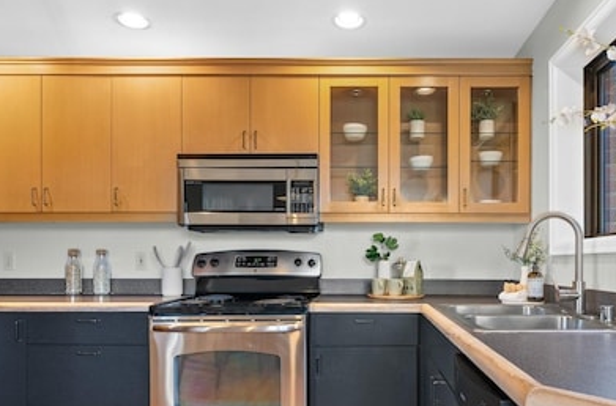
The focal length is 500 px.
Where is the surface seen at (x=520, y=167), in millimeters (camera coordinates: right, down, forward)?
(1161, -196, 2618)

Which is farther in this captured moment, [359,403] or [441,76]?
[441,76]

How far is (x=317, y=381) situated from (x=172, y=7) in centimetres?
187

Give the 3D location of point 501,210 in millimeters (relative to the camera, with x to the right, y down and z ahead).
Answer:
(1065, 37, 2631)

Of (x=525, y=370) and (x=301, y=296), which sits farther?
(x=301, y=296)

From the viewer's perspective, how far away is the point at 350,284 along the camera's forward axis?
298 cm

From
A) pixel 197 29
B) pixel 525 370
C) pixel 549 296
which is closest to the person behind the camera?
pixel 525 370

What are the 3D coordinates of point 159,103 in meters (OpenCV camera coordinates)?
(-0.78, -0.53, 2.95)

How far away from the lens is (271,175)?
2775 mm

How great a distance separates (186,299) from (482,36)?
2104mm

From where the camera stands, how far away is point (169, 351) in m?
2.40

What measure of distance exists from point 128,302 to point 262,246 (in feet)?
2.68

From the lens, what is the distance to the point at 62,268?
3.25 metres

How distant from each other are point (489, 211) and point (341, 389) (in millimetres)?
1232

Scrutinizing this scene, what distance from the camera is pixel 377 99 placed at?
2796mm

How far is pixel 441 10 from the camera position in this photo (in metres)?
2.34

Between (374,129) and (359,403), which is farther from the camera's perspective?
(374,129)

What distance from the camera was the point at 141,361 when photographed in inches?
98.0

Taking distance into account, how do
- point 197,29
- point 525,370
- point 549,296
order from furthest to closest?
point 197,29
point 549,296
point 525,370

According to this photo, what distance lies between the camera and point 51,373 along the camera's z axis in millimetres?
2569

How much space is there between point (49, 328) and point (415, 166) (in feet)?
6.62

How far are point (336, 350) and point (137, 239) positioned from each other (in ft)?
4.86

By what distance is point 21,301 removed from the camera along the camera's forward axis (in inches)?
108
